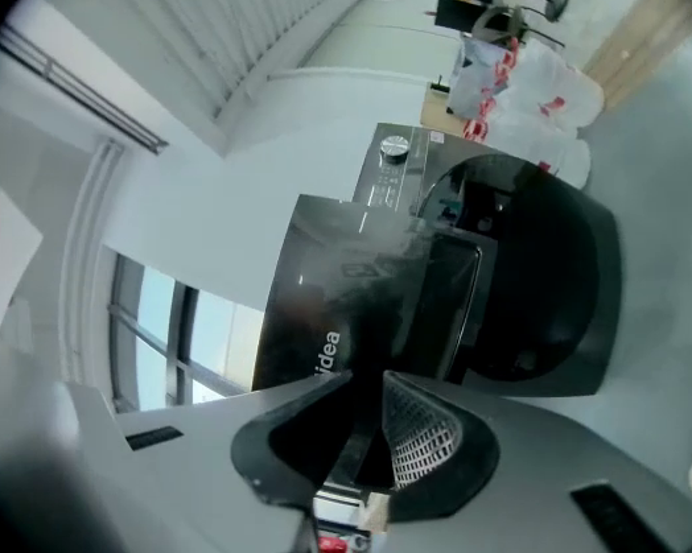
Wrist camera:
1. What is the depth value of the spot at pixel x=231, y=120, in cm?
157.9 cm
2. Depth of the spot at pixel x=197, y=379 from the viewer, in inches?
69.1 in
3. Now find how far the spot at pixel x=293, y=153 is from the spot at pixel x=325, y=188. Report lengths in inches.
17.8 in
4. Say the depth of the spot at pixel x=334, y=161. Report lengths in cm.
141.4 cm
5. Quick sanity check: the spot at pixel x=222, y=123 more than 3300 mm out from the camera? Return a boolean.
false
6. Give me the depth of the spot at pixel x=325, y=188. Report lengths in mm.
1404 mm
